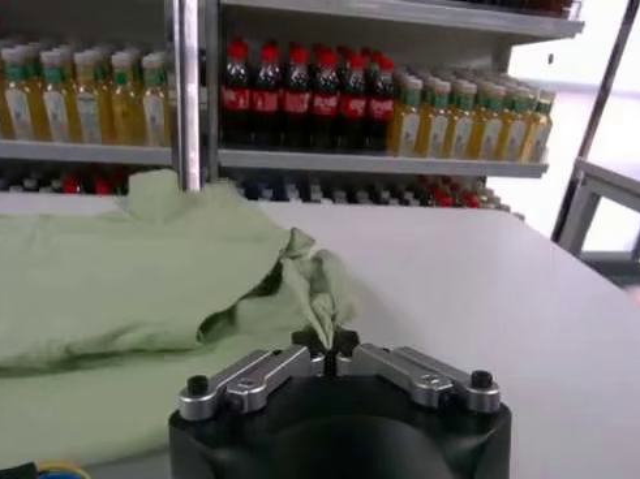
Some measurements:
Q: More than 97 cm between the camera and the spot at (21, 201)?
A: no
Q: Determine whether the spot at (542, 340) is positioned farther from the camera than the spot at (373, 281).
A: no
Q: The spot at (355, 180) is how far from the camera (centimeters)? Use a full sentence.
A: Looking through the camera, the spot at (355, 180) is about 138 cm away.
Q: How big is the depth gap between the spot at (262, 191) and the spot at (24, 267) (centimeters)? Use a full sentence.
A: How much farther the spot at (262, 191) is than the spot at (24, 267) from the camera: 88 cm.
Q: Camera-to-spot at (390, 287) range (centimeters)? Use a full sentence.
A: The photo places the spot at (390, 287) at a depth of 39 cm.
